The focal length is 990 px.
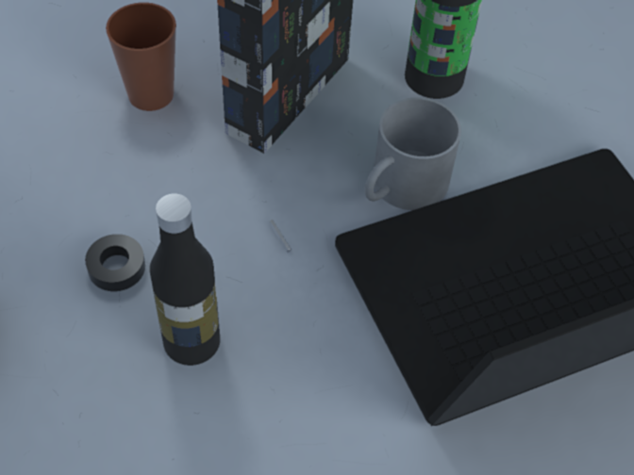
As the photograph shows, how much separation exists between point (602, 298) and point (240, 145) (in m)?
0.451

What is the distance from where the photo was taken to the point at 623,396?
40.11 inches

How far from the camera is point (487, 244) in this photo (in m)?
1.107

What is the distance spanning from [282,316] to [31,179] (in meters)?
0.346

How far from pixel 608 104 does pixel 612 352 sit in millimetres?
381

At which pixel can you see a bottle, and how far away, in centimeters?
(184, 286), 90.3 centimeters

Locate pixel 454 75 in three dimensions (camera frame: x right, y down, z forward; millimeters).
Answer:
(168, -198, 1221)

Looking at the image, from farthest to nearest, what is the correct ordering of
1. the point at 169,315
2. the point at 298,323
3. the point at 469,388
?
1. the point at 298,323
2. the point at 169,315
3. the point at 469,388

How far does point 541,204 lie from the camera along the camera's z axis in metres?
1.142

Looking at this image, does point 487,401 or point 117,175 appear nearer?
point 487,401

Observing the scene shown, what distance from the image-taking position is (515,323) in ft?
3.443

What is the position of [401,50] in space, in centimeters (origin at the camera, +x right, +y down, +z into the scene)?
(11.0, -24.3, 129.6)

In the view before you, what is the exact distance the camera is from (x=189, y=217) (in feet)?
2.789

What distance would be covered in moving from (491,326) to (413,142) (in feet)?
0.837

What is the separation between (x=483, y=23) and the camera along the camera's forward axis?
1.330m

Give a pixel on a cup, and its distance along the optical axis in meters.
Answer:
[147, 64], 1.143 meters

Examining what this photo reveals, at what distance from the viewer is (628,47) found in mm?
1312

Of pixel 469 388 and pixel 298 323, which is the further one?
pixel 298 323

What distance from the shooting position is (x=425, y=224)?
112.0 centimetres
